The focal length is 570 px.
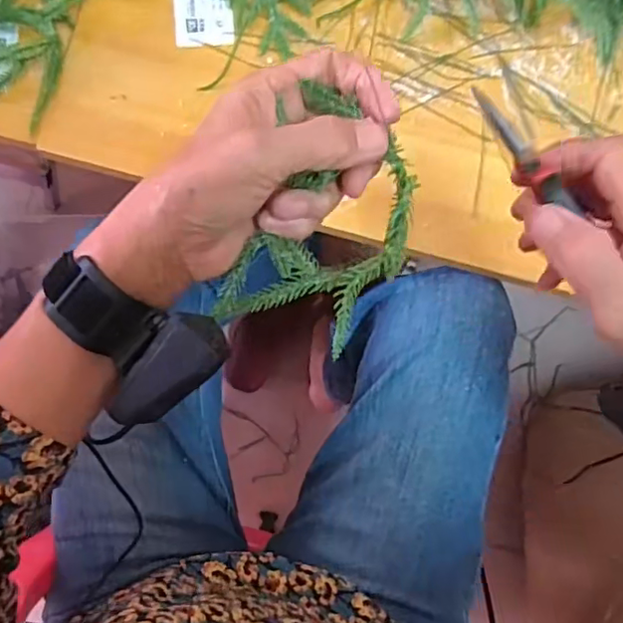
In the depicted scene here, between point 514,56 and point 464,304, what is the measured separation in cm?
21.6

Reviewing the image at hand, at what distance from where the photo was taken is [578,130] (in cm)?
53.9

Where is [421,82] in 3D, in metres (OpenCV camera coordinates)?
(0.085, -0.185, 0.531)

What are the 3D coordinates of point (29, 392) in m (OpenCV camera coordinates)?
(-0.145, 0.042, 0.269)

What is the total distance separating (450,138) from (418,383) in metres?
0.206

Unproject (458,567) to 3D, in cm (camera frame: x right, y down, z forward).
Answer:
(12.3, 22.2, 48.7)

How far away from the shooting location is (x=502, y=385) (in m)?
0.511

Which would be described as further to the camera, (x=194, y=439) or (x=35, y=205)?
(x=35, y=205)

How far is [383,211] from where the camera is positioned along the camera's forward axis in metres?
0.520

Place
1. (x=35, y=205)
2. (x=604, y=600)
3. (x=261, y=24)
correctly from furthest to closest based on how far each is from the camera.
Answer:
1. (x=35, y=205)
2. (x=604, y=600)
3. (x=261, y=24)

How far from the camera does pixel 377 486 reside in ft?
1.641

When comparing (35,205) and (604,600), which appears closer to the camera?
(604,600)

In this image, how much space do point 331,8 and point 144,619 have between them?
498mm

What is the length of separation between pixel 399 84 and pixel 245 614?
0.435 m

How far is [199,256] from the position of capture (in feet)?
0.915

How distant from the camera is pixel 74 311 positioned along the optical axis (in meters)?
0.259

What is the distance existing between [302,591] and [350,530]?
9.6cm

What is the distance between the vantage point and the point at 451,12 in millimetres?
543

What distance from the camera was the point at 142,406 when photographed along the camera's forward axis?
11.07 inches

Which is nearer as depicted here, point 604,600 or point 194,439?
point 194,439

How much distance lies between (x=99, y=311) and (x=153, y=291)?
3.0cm

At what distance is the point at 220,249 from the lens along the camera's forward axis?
11.28 inches

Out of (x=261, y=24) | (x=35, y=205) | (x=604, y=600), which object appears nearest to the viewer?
(x=261, y=24)
